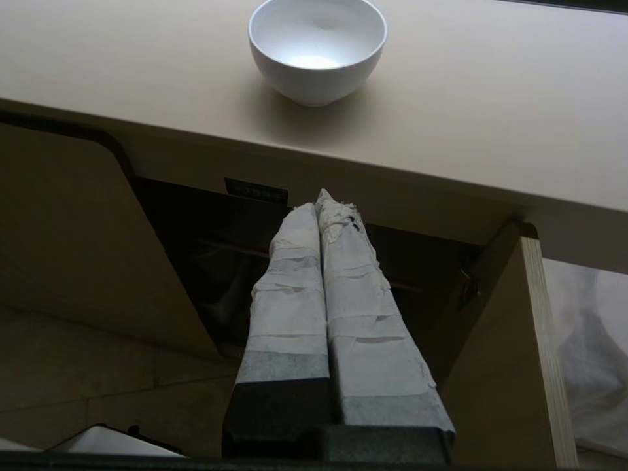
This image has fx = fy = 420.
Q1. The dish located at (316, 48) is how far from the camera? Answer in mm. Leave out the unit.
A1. 398

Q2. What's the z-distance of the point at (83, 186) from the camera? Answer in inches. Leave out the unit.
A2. 18.5

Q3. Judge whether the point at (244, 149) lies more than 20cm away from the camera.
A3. Yes

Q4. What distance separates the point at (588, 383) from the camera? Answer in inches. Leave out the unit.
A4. 29.1

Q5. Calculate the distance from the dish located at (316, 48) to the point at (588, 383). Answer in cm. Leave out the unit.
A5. 71.2

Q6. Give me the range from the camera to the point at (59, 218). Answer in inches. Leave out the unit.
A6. 22.0

